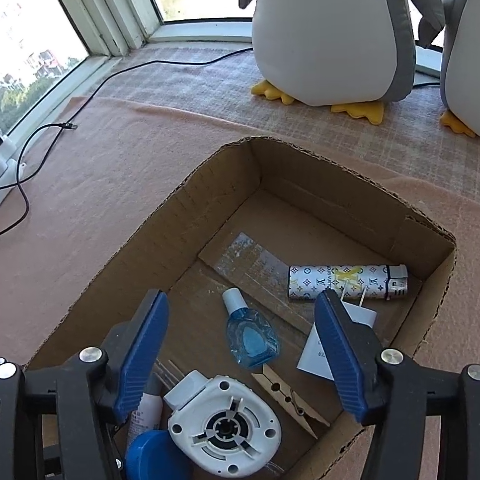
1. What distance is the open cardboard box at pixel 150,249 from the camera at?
Maybe 202 millimetres.
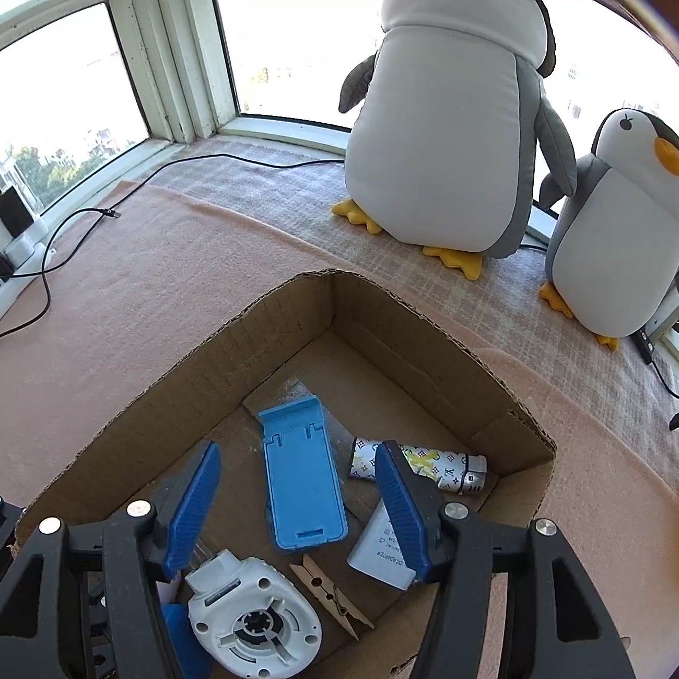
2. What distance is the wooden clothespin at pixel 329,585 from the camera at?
Maybe 143 millimetres.
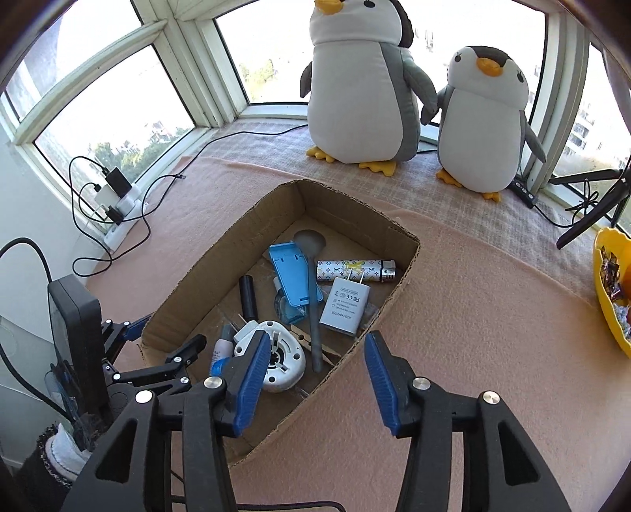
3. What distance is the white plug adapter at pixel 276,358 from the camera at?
Maybe 194 millimetres.
